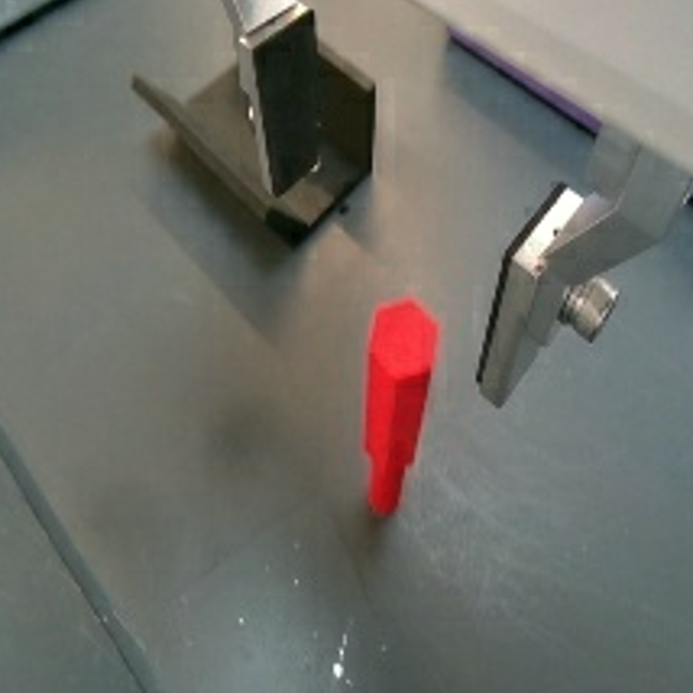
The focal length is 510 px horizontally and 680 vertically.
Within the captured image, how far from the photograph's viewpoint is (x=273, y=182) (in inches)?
6.59

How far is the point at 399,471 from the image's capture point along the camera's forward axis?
0.654 ft

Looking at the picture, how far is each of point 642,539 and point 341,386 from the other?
0.15 m

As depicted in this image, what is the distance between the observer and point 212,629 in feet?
0.70

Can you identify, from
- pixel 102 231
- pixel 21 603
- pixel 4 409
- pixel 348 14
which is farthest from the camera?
pixel 348 14

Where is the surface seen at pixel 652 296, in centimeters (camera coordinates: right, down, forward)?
(17.4, -2.2, 28.2)

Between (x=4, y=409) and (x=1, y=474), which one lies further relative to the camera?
(x=4, y=409)

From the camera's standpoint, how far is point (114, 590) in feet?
0.72

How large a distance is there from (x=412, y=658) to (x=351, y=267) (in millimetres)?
158

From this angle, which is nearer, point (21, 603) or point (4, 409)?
point (21, 603)

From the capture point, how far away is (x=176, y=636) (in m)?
0.21

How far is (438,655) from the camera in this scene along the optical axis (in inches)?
8.15

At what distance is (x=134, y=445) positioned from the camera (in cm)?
24.7

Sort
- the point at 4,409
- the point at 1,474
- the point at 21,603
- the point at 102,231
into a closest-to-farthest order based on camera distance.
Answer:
the point at 21,603, the point at 1,474, the point at 4,409, the point at 102,231

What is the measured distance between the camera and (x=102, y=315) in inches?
10.98

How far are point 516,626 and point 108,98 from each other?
35.2 cm

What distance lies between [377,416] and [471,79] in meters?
0.26

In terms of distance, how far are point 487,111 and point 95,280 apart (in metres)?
0.26

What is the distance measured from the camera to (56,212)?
12.20 inches

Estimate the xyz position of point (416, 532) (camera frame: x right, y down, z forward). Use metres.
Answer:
(0.032, 0.064, 0.228)

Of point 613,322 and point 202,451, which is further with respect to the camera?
point 613,322

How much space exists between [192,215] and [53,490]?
0.14 meters

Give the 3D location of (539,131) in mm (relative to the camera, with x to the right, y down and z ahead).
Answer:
(130, -109, 338)
